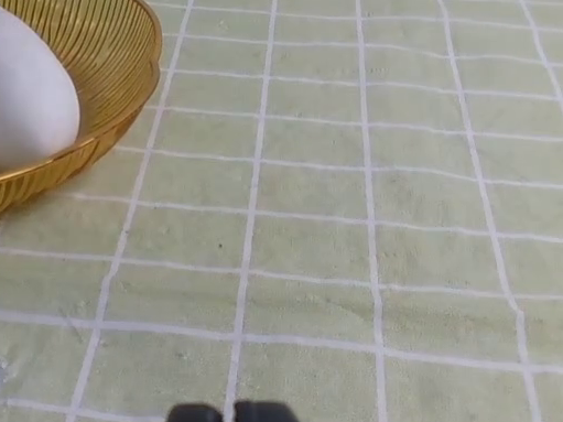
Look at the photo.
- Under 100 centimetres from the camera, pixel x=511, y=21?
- yes
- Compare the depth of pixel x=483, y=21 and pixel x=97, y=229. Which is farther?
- Pixel x=483, y=21, I'd say.
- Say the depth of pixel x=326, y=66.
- 51.3 centimetres from the camera.
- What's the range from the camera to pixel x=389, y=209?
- Depth: 41.4 centimetres.
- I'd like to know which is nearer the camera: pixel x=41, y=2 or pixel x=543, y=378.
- Pixel x=543, y=378, I think.
